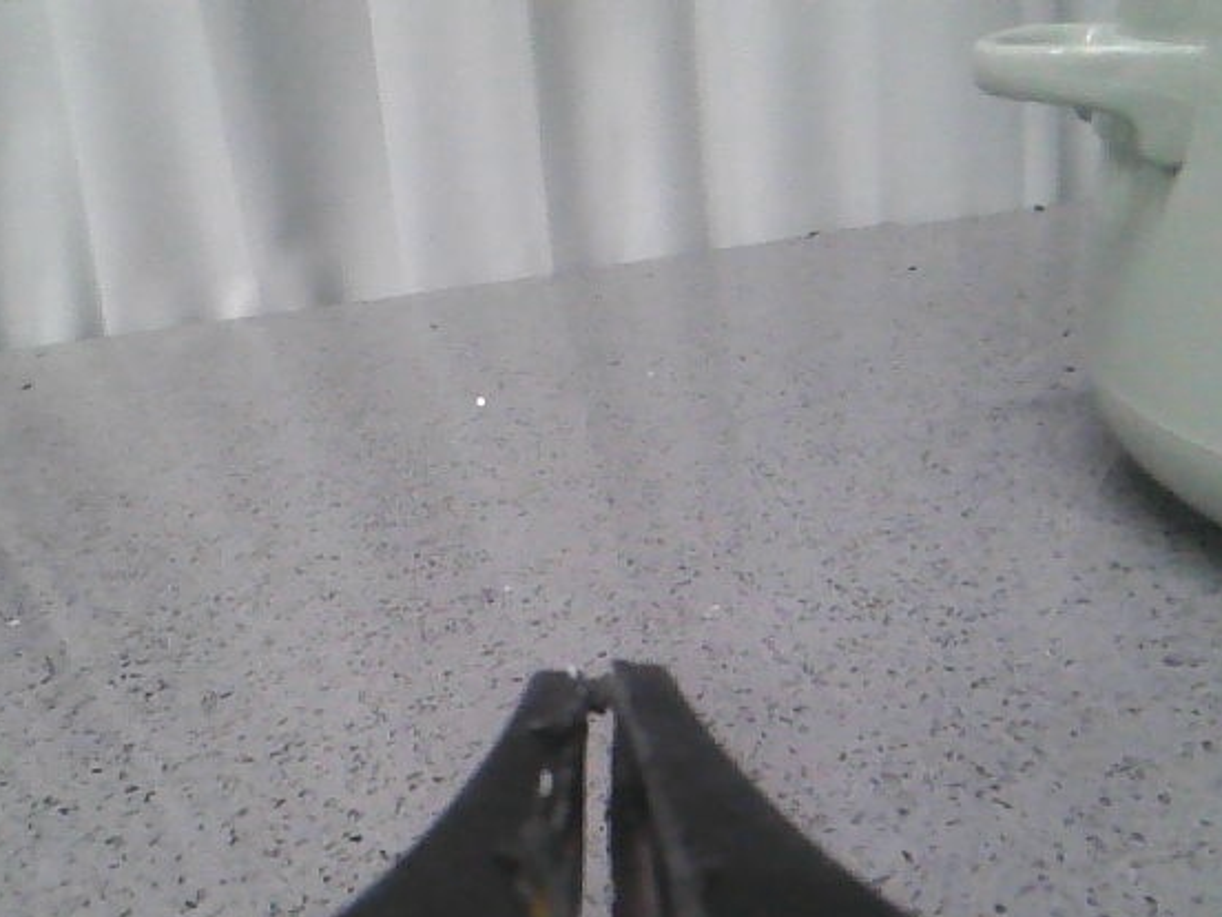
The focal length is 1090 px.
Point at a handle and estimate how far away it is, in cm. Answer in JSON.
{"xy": [1088, 63], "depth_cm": 24.0}
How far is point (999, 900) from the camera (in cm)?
19.3
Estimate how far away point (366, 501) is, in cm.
39.2
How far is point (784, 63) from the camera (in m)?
0.609
